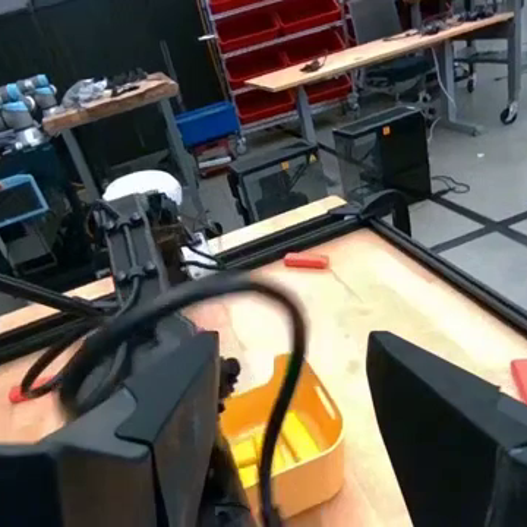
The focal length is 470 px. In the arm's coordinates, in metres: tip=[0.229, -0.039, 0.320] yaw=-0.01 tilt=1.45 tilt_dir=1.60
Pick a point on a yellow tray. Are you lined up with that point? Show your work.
Yellow tray: at (297, 495)
Spot straight below the gripper: below the image
Error right in the image ≈ -0.059 m
Error up in the image ≈ 0.173 m
Image right, in the arm's axes = (cos(yaw), sin(yaw)) = (cos(-0.01), sin(-0.01)) = (1.000, -0.010)
Image up, in the arm's axes = (-sin(yaw), cos(yaw)) = (0.010, 1.000)
Move = error right × image right + error up × image up = -0.059 × (1.000, -0.010) + 0.173 × (0.010, 1.000) = (-0.057, 0.174) m
Goal = tip + move = (0.229, -0.039) + (-0.057, 0.174) = (0.172, 0.135) m
Length of the move = √((-0.057)² + 0.174²) = 0.183 m
Lined up (within 0.02 m)? 0.183 ≥ 0.02, so no
